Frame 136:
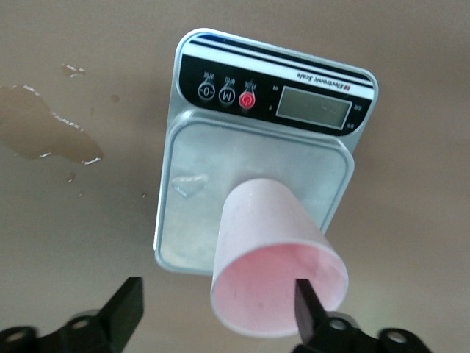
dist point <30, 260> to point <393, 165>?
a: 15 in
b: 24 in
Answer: a
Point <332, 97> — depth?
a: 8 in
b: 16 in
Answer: a
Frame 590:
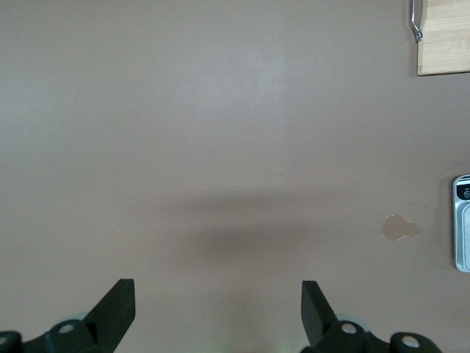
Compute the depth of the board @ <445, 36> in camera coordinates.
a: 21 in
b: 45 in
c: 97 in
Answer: a
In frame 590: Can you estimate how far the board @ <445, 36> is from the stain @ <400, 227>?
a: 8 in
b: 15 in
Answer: b
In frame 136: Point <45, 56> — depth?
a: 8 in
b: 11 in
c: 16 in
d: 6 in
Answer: a
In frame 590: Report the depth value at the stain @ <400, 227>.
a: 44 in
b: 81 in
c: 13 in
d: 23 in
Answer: d
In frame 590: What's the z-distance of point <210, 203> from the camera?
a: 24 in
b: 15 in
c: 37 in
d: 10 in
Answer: a
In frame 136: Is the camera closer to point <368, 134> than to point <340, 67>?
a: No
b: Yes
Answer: a
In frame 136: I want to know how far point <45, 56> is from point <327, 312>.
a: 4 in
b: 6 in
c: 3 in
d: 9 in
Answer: d
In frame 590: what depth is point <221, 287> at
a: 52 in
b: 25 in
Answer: b
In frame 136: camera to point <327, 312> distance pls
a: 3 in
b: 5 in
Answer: b
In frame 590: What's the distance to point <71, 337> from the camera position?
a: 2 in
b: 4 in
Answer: b
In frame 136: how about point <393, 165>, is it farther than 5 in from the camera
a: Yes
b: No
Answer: a
